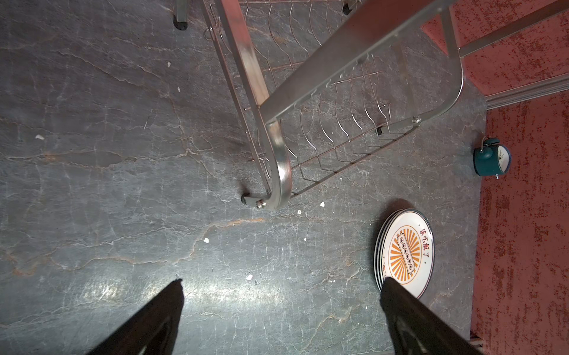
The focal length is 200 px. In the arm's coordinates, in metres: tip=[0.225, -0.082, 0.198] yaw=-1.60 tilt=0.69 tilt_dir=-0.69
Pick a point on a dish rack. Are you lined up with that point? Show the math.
Dish rack: pixel (323, 122)
Where the gripper would land if lowered vertically: (214, 226)
Gap right in the image ≈ 0.181 m
Gap up in the image ≈ 0.155 m
Image right, in the arm's axes = (cos(yaw), sin(yaw)) = (cos(-1.60), sin(-1.60)) = (-0.029, -1.000)
Image up, in the arm's axes = (-sin(yaw), cos(yaw)) = (1.000, -0.029)
Move = gap right × image right + gap up × image up = 0.181 × (-0.029, -1.000) + 0.155 × (1.000, -0.029) = (0.150, -0.185) m
Goal = tip + move = (0.225, -0.082) + (0.150, -0.185) = (0.375, -0.267) m
Length of the move = √(0.150² + (-0.185)²) = 0.238 m
Lined up (within 0.02 m)? 0.238 ≥ 0.02, so no
